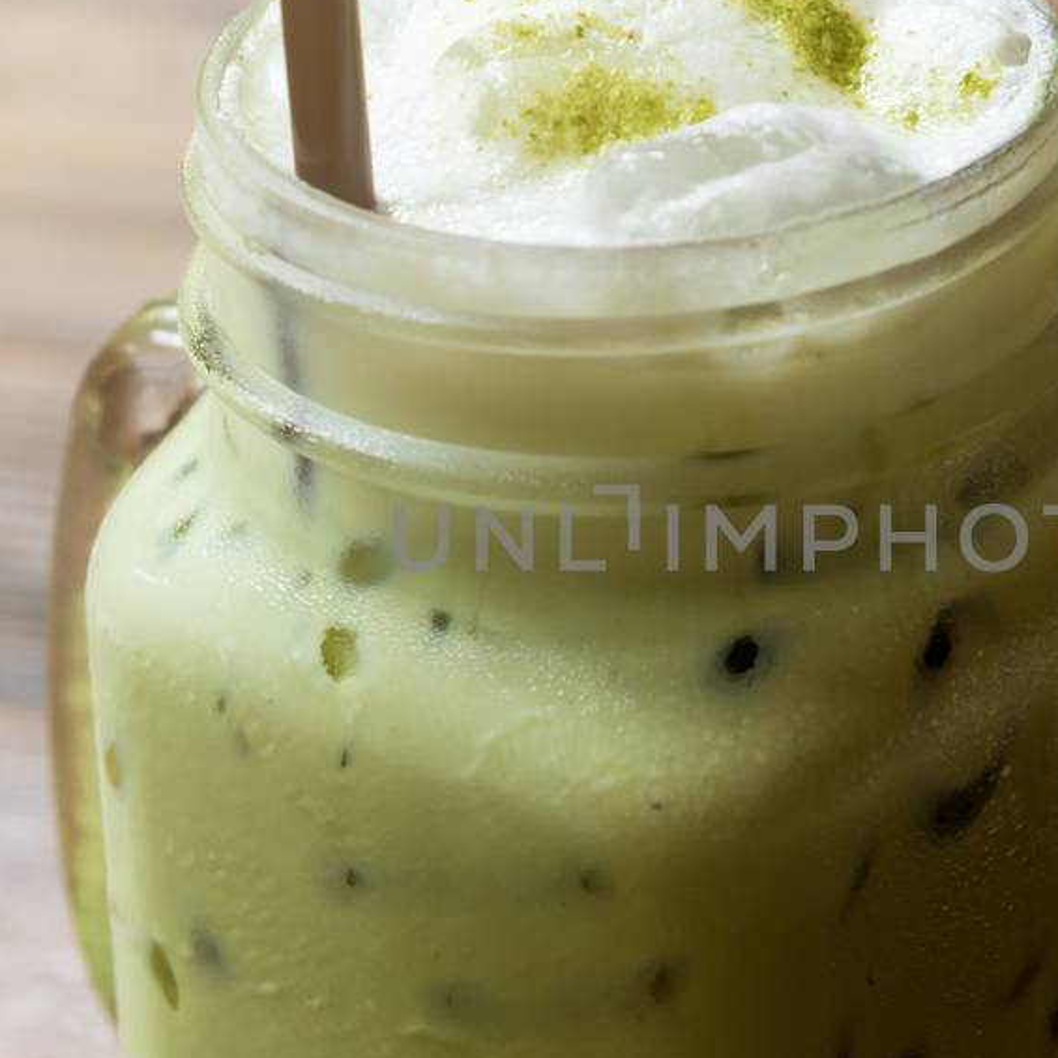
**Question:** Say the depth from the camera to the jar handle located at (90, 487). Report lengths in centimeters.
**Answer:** 43.3 cm.

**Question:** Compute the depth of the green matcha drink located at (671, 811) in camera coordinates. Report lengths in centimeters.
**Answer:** 36.7 cm.

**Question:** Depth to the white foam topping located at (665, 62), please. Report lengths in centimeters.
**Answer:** 37.8 cm.

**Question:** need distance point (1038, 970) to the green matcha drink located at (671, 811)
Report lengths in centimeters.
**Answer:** 3.7 cm.

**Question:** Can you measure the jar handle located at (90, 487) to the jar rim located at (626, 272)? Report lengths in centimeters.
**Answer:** 8.9 cm.

